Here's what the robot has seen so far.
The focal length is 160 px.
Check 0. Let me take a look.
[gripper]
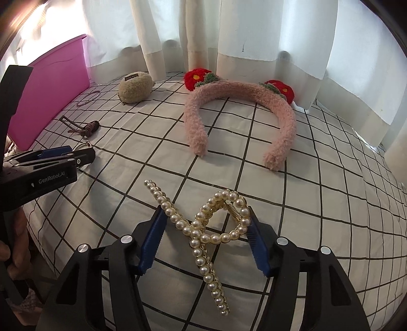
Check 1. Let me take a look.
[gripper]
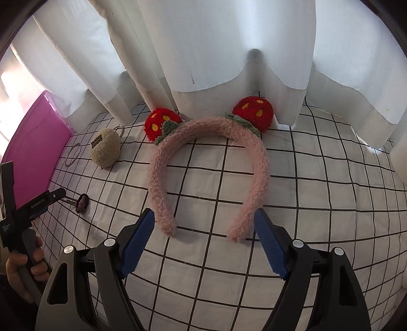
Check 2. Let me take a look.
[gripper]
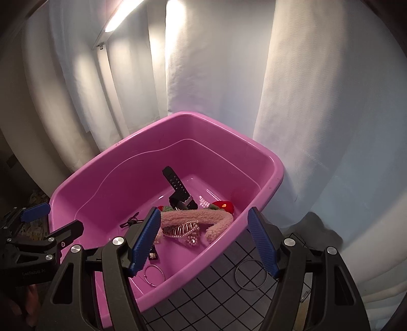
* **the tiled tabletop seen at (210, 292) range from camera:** 26 cm
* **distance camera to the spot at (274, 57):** 14 cm
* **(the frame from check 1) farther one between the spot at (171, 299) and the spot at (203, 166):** the spot at (203, 166)
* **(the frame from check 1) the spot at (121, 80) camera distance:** 26 cm
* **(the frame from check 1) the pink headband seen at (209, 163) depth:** 21 cm
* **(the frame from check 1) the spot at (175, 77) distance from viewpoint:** 16 cm
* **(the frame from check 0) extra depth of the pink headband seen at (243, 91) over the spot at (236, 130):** 3 cm
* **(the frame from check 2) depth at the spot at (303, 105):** 13 cm
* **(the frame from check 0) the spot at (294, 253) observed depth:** 6 cm
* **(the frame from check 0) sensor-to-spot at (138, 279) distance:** 9 cm
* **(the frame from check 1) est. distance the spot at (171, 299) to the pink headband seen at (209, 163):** 18 cm
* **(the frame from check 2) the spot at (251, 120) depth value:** 28 cm
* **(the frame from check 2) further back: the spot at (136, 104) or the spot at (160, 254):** the spot at (136, 104)
